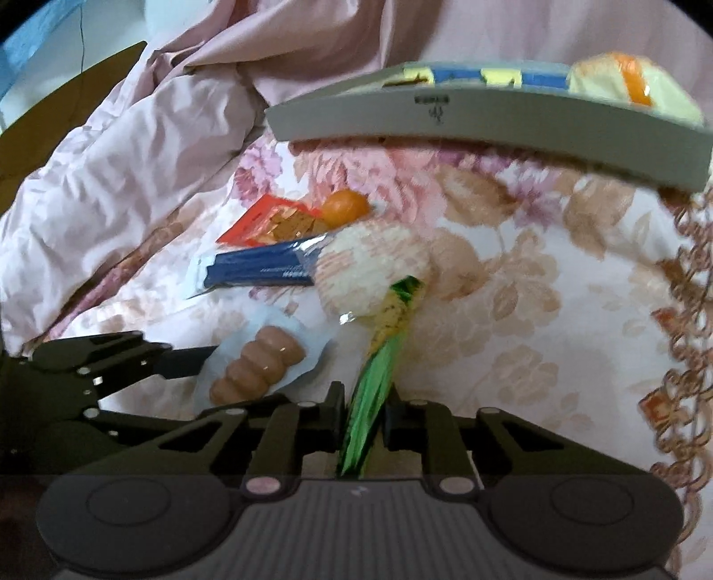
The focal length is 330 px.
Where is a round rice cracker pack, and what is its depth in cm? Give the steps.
Position in the image: (370, 254)
Edge pixels: (319, 296), (417, 235)
Size in pixels = √((417 − 319)² + (296 − 235)²) = 115 px
Actual size ≈ 7.3 cm
Depth = focal length × actual size / size in pixels = 330 × 7.3 / 115 = 20.9 cm
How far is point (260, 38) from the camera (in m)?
0.315
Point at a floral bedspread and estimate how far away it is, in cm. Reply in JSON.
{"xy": [546, 316], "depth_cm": 16.6}
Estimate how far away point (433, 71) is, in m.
0.360
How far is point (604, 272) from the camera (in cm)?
16.2
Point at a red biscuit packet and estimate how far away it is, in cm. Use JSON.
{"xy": [273, 220], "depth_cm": 31.2}
